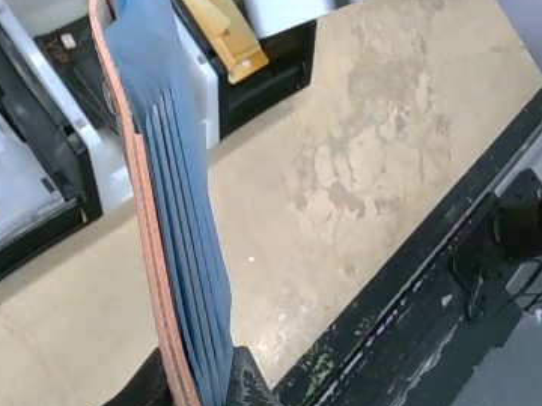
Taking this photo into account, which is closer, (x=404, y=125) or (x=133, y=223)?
(x=133, y=223)

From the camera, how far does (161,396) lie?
0.339 feet

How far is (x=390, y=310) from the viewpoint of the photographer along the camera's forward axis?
0.589 meters

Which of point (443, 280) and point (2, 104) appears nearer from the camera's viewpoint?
point (2, 104)

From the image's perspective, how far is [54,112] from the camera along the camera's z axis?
1.259 ft

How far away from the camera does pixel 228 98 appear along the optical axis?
0.483 m

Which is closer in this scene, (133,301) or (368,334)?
(133,301)

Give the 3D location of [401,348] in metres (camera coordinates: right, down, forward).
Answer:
(0.129, 0.144, 0.577)

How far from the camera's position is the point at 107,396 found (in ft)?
1.398

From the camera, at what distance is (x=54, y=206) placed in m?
0.420

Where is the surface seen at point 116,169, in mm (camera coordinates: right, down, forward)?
(-120, -26, 452)

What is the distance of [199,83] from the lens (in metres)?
0.459

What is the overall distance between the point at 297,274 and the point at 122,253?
16.6cm

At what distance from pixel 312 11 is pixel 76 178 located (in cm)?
21.1

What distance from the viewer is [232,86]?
21.26 inches

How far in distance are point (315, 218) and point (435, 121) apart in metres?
0.220

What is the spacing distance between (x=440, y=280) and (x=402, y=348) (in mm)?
93

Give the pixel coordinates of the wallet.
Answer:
(175, 242)
